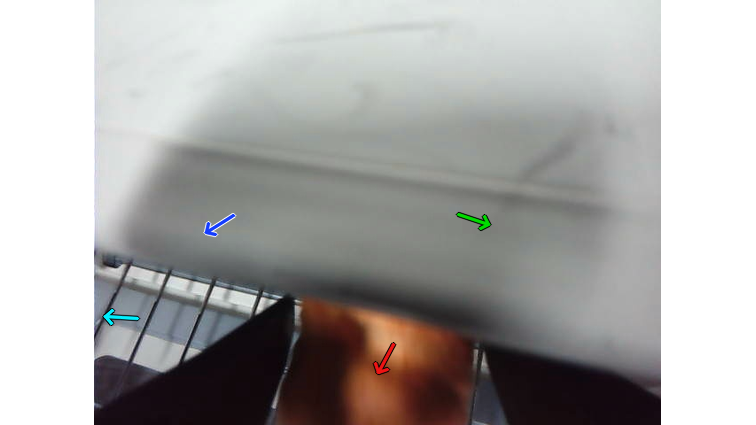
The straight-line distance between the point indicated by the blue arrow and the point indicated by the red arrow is 5.8cm.
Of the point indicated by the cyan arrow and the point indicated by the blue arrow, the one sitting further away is the point indicated by the cyan arrow.
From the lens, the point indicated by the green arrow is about 9.4cm away.
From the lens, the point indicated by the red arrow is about 10.6cm away.
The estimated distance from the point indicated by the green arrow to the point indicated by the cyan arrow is 23.4cm.
